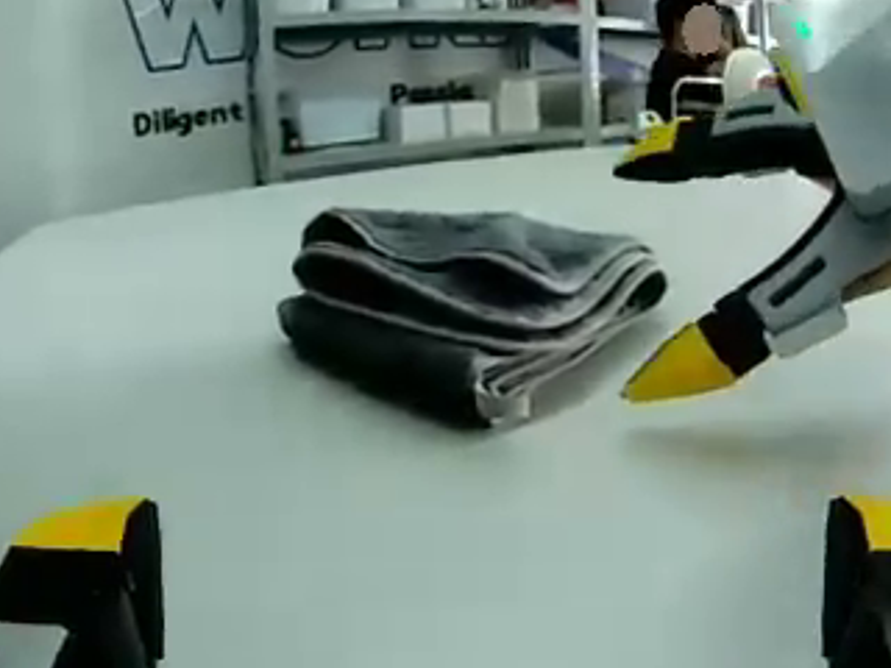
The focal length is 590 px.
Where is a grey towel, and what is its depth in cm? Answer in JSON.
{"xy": [466, 304], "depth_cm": 27.4}
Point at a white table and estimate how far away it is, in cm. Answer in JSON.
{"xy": [424, 641], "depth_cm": 14.3}
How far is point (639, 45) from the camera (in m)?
3.463
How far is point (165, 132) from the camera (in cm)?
241.4
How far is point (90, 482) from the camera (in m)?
0.206
